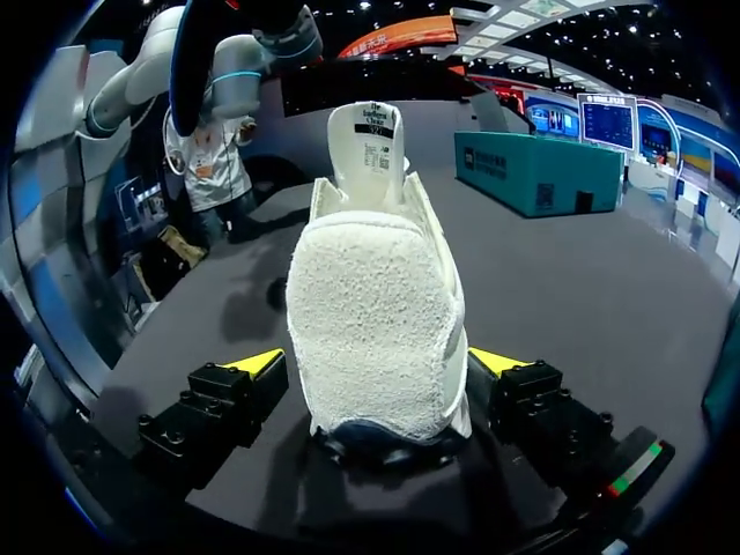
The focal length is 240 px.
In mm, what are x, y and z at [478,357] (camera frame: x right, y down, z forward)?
(44, 40, 94)

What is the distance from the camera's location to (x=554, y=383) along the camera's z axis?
0.060 metres

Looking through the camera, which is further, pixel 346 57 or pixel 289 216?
pixel 346 57

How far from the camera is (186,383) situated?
15.4cm

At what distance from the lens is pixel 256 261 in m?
0.349

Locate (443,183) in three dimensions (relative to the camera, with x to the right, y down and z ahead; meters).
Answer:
(0.183, -0.222, 0.616)

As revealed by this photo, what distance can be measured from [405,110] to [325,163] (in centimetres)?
100.1

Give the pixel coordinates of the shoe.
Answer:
(375, 300)

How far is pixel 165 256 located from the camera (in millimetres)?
1311

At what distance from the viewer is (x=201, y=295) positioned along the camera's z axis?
0.283 m

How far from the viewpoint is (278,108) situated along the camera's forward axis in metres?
2.002

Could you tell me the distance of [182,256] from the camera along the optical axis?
1.396 m

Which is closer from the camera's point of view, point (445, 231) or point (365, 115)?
point (365, 115)

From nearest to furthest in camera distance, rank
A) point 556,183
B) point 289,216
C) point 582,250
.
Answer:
1. point 582,250
2. point 556,183
3. point 289,216

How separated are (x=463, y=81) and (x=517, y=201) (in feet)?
8.490

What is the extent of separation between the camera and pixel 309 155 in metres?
2.295

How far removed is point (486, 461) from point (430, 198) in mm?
486

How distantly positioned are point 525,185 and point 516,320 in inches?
10.95
